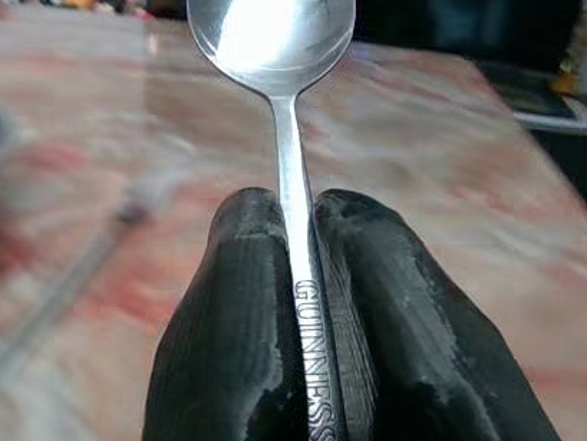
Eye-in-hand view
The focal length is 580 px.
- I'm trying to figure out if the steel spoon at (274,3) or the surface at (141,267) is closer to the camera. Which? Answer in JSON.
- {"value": "steel spoon at (274,3)"}
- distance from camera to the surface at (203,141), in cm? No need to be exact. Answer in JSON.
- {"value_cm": 42}
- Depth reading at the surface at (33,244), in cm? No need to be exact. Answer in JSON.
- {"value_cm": 27}
